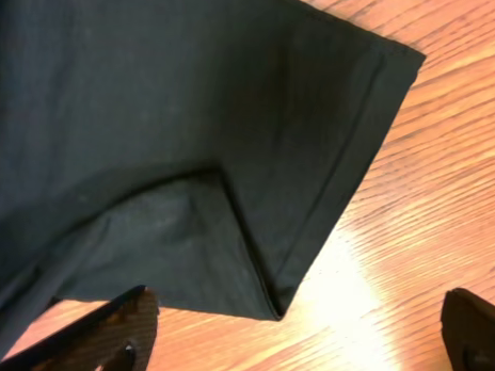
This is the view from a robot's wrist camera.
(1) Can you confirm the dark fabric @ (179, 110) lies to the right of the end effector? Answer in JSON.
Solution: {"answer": false}
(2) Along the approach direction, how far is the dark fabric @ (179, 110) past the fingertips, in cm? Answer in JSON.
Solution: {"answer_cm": 13.6}
